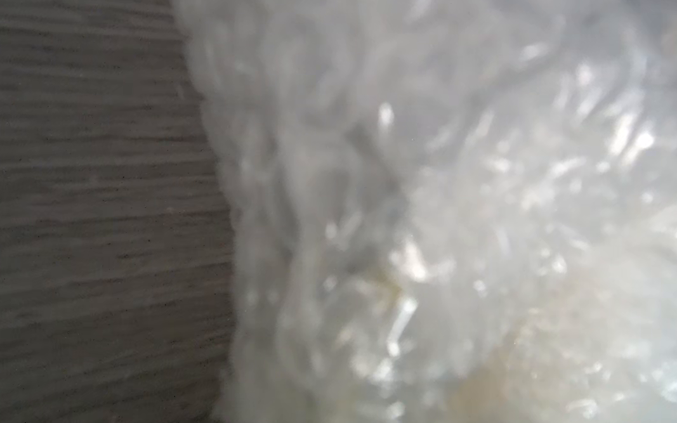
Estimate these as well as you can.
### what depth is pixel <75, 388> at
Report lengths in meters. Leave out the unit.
0.082

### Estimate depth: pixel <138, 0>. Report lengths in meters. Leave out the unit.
0.083

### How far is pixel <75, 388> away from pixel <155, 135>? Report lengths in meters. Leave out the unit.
0.049

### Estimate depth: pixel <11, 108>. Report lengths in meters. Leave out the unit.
0.075

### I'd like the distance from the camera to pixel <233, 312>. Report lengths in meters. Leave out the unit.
0.097

